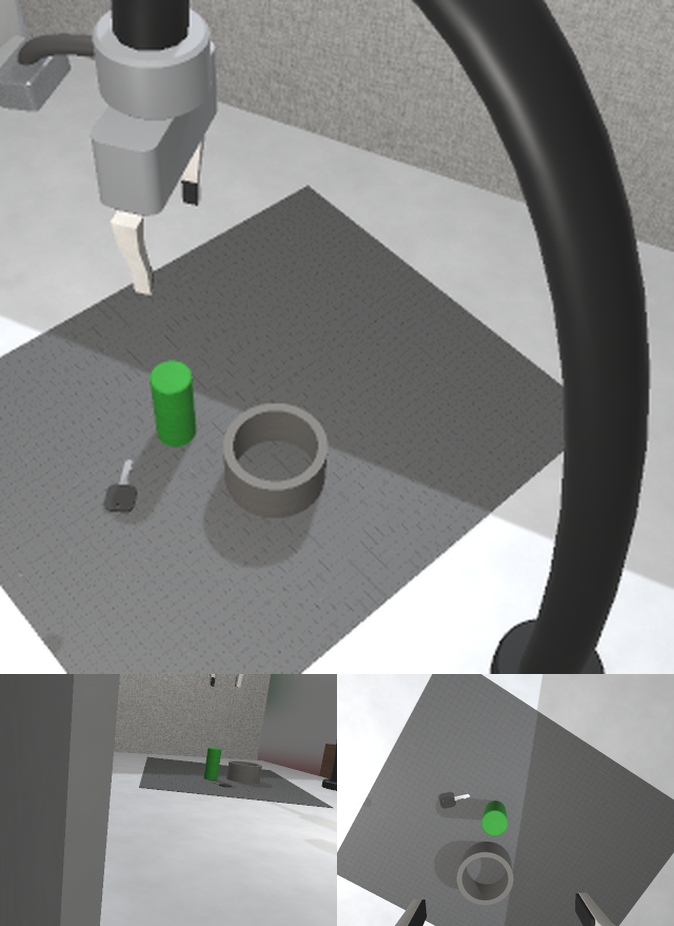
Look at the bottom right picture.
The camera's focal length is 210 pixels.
**Question:** Would the roll of tape remain out ahead of the end effector after it moves 40 cm forward?
**Answer:** no

**Question:** What lateral offset separates the cylinder from the gripper's fingertips? Report lengths in centimeters. Number only. Positive means right.
**Answer:** -0.5

**Question:** how far to the key from the fingertips
Report lengths in centimeters. Number only.
**Answer:** 25.9

**Question:** Is the gripper more to the left than the roll of tape is?
**Answer:** no

**Question:** Along the approach direction, how far is the cylinder past the fingertips? Report lengths in centimeters. Number only.
**Answer:** 16.2

